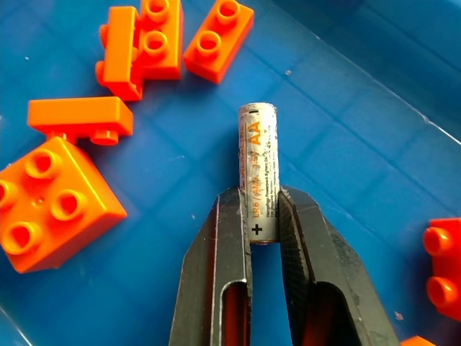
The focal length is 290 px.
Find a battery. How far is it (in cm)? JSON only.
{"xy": [258, 166], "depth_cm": 9.3}
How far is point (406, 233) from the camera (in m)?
0.108
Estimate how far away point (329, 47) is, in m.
0.128
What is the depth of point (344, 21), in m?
0.127
